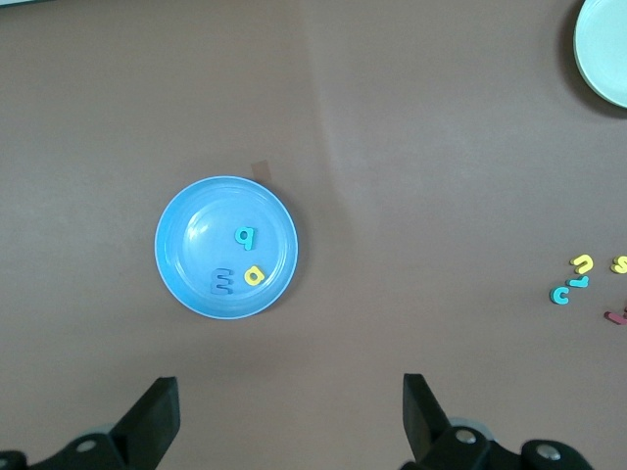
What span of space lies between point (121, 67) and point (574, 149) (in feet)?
2.14

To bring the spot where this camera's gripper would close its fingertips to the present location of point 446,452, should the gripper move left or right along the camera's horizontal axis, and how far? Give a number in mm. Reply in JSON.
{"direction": "right", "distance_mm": 44}

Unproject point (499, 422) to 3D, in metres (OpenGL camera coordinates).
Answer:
(0.267, -0.268, -0.551)

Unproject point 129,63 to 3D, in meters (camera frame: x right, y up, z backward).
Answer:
(-0.267, 0.252, -0.538)

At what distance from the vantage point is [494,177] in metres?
0.53

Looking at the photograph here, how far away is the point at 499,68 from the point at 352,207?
0.925 feet

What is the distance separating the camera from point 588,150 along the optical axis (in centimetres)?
52.8

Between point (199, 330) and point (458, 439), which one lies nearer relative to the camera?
point (458, 439)

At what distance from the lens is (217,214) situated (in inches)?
21.17

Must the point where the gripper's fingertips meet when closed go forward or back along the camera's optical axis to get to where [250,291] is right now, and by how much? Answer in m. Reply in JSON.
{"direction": "forward", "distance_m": 0.377}

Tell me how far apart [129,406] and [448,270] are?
512 millimetres

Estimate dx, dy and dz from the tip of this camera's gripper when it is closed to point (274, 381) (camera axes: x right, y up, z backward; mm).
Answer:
(-51, -147, -392)

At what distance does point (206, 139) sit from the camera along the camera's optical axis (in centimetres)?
54.1

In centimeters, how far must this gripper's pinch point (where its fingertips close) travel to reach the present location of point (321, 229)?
38.7

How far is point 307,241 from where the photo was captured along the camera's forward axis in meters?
0.54

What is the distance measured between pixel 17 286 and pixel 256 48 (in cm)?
49.6

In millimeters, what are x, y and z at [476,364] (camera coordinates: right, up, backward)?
(232, -182, -547)

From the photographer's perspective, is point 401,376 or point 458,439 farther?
point 401,376

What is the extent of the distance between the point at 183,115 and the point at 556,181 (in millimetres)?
538

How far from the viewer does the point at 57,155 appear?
548mm

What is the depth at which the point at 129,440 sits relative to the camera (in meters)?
0.11

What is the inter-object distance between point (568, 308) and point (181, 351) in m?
0.56

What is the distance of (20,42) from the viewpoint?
54.0cm

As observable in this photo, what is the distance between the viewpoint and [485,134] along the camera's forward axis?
531 millimetres
